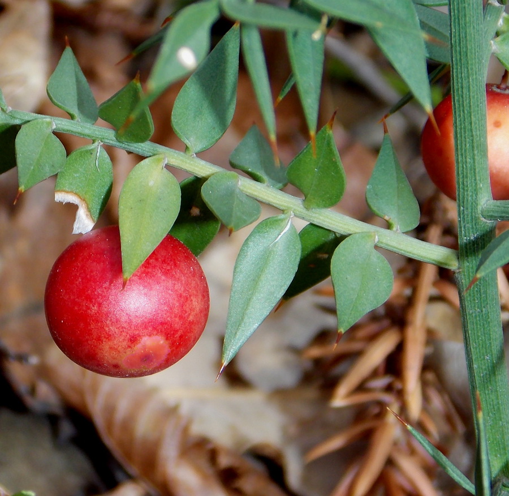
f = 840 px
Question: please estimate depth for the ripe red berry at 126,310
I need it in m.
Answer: 0.058 m

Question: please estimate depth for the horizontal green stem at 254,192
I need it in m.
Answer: 0.062 m

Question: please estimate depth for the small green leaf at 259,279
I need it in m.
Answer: 0.060 m

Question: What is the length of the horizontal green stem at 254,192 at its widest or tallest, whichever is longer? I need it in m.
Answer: 0.036 m

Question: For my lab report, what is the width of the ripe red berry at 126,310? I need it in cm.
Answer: 1.2 cm

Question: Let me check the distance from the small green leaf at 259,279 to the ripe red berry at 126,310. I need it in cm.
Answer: 1.0 cm

